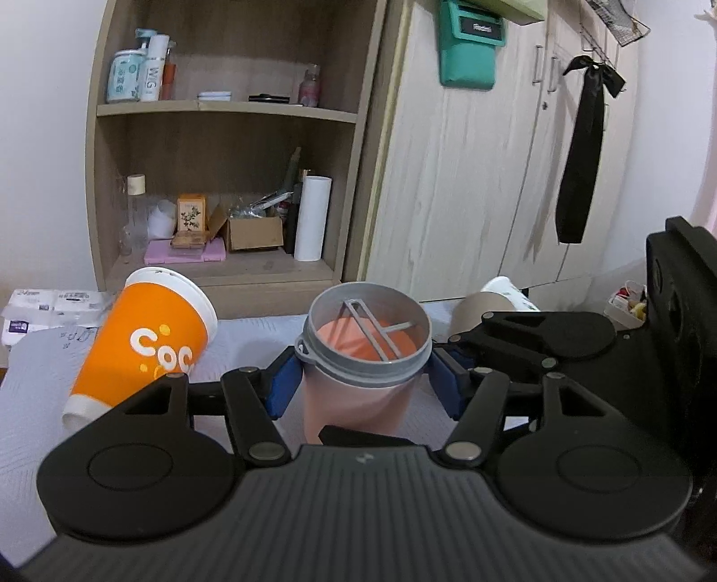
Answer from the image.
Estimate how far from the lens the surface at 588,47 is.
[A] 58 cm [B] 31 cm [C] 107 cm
A

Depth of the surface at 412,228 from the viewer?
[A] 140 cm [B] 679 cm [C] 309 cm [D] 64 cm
D

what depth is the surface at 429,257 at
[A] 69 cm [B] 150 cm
A

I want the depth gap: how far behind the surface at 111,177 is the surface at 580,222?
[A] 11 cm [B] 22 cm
B

